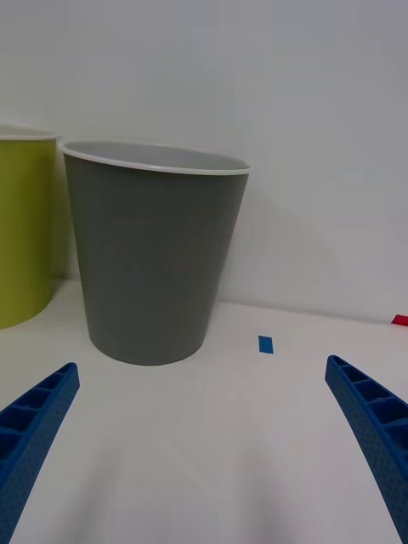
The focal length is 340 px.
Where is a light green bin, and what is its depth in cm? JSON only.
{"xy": [27, 165], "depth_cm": 35.0}
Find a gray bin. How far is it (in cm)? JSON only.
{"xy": [152, 246], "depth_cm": 31.4}
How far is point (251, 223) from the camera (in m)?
0.502
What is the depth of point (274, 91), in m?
0.427
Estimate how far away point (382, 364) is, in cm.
45.1
